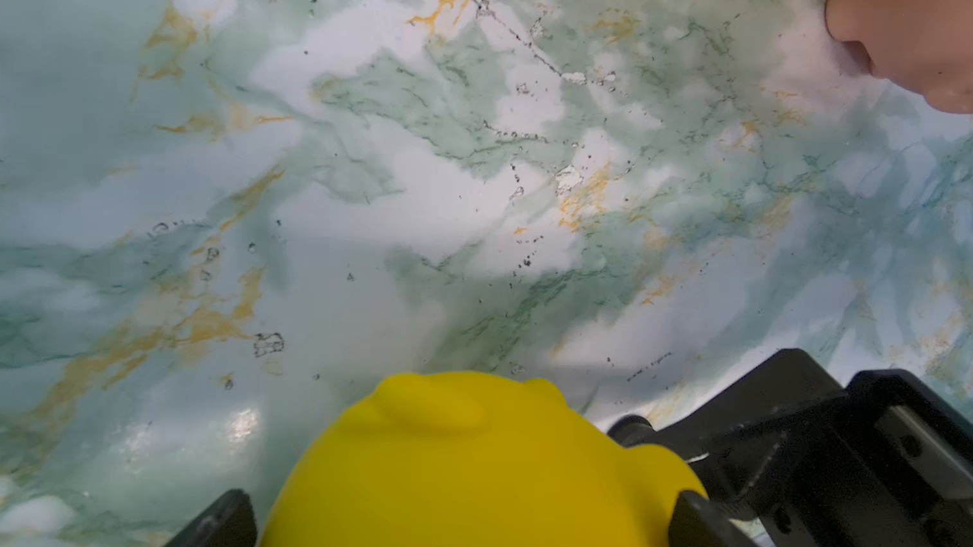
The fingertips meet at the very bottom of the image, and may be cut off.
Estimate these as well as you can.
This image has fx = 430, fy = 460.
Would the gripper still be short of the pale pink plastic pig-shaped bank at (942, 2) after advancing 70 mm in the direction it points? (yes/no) yes
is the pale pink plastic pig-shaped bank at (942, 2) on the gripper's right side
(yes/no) yes
